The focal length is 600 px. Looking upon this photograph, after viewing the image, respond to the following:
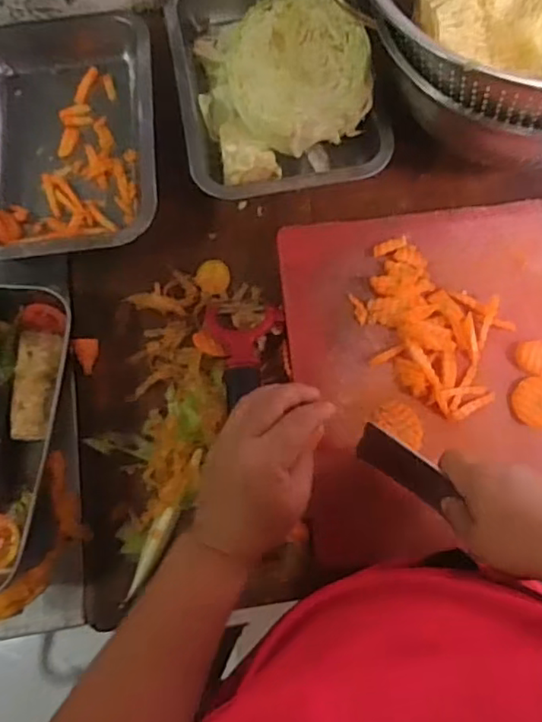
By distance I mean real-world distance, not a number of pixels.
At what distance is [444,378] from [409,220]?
154 millimetres

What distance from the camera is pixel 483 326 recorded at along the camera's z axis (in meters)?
0.512

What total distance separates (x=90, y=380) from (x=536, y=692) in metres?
0.435

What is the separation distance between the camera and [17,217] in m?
0.603

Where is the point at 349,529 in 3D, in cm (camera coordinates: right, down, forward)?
(6.3, 13.3, 46.7)

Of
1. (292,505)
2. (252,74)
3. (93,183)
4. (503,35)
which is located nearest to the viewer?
(292,505)

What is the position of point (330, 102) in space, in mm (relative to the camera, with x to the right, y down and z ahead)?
(53, -220, 515)

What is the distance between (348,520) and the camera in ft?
1.541

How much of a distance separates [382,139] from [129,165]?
24.5 centimetres

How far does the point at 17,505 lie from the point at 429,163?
47.5cm

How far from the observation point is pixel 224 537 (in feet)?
1.266

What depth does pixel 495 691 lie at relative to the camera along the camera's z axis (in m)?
0.231

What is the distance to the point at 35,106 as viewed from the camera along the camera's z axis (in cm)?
65.0

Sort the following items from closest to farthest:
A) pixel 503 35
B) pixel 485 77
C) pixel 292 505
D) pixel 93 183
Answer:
pixel 292 505 < pixel 485 77 < pixel 503 35 < pixel 93 183

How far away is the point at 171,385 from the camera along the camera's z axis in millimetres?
537

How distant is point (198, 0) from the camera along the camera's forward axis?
25.52 inches

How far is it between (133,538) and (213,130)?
0.389 m

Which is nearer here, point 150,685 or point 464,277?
point 150,685

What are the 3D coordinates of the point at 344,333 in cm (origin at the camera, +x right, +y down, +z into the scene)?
(6.6, -2.4, 51.8)

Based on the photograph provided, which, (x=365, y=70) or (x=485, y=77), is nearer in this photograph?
(x=485, y=77)

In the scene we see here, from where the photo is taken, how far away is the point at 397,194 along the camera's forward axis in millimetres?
584

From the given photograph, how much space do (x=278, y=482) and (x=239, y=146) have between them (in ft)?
1.105

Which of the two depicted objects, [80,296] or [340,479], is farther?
[80,296]
